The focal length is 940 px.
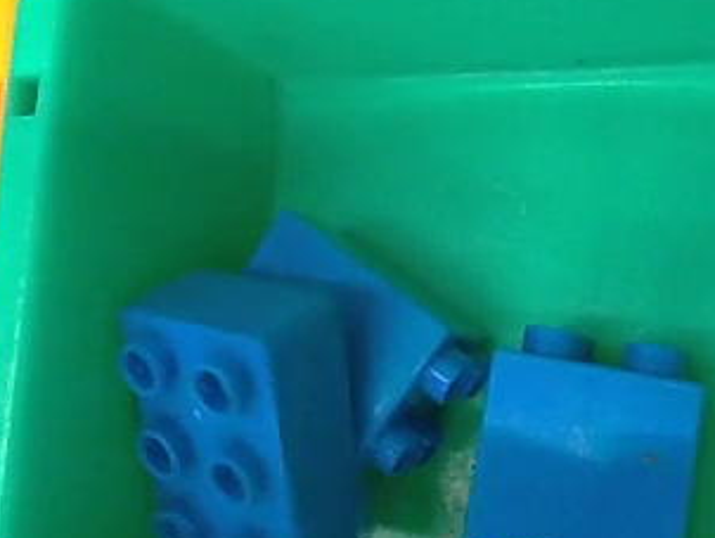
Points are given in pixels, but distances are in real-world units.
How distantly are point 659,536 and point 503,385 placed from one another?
31mm

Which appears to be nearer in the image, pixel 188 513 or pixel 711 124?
pixel 188 513

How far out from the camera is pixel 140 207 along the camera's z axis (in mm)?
162

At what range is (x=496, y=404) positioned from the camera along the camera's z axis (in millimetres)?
155

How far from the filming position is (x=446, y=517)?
18.5 centimetres

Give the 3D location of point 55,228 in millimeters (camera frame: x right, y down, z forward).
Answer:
(-47, -6, 140)

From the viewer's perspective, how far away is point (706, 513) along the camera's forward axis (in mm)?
171

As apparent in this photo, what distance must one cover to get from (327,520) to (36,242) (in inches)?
2.58

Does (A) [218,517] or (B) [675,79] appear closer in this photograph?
(A) [218,517]

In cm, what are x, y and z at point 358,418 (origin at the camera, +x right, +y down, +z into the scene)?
(0.0, 2.6, 16.3)

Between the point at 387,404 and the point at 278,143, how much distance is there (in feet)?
0.24

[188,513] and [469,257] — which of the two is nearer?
[188,513]

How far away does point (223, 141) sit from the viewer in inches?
7.37

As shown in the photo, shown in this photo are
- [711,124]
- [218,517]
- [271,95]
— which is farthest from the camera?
[271,95]

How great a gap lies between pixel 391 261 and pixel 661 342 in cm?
5.4

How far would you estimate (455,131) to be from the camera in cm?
19.5

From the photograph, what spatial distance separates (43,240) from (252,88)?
7.1cm

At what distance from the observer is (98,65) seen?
14.9 cm

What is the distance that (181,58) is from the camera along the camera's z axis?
0.560ft

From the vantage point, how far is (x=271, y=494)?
14.6cm

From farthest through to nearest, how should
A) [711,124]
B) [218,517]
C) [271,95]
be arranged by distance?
[271,95]
[711,124]
[218,517]

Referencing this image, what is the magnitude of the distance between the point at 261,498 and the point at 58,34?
8.0 centimetres

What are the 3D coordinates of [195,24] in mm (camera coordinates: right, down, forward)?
(-30, -45, 170)
